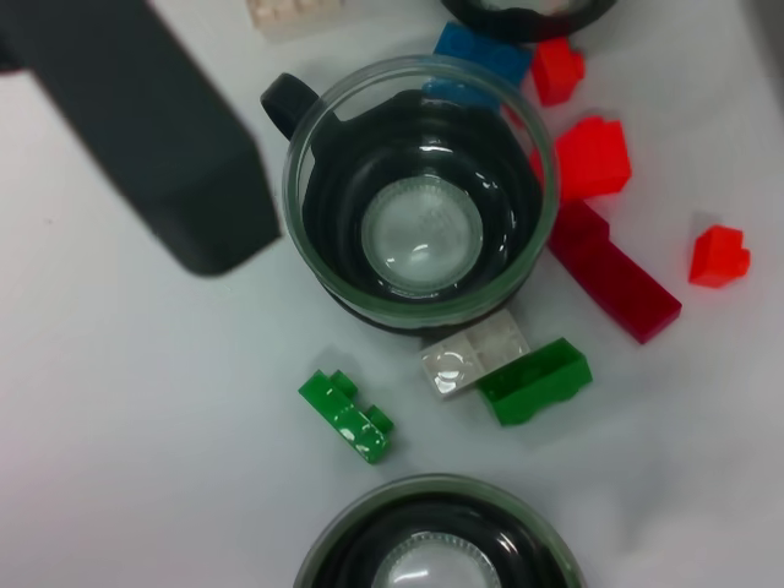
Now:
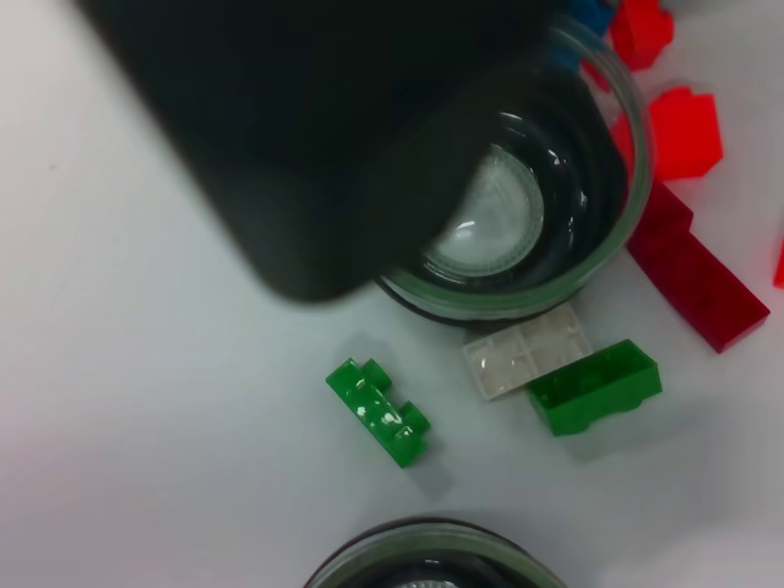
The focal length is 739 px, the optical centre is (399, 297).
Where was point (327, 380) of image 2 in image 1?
[300, 391]
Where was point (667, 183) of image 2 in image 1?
[586, 200]
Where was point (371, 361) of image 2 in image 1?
[338, 372]
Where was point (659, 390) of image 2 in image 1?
[590, 378]
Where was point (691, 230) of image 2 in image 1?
[610, 239]
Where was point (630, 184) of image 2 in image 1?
[543, 202]
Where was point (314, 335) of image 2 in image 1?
[287, 352]
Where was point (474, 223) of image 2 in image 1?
[426, 246]
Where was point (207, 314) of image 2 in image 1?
[190, 340]
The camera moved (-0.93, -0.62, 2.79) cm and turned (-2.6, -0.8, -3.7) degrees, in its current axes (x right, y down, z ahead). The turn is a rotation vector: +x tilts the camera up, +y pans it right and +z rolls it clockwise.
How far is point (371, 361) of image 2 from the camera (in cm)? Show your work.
Match in image 1: (338, 372)
Lens distortion: small
With the camera's turn undone = (338, 372) rotated by (2.6, 0.8, 3.7) degrees = (345, 334)
Parallax in y = 334 - 361 = -27 px
Pixels from centre = 334 - 297 = 37 px
Depth = (focal length · move down - pixels from centre · move ahead) / parallax = (739 · (-0.62) - 37 · 2.79) / (-27) = (-458.18 - 103.23) / (-27) = -561.41 / (-27) = 20.8 cm
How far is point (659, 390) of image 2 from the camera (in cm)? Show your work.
Match in image 1: (590, 378)
Lens distortion: small
With the camera's turn undone = (590, 378) rotated by (2.6, 0.8, 3.7) degrees = (596, 357)
Parallax in x = 596 - 659 = -63 px
Pixels from centre = 596 - 399 = 197 px
Depth = (focal length · move right - pixels from centre · move ahead) / parallax = (739 · (-0.93) - 197 · 2.79) / (-63) = (-687.27 - 549.63) / (-63) = -1236.9 / (-63) = 19.6 cm
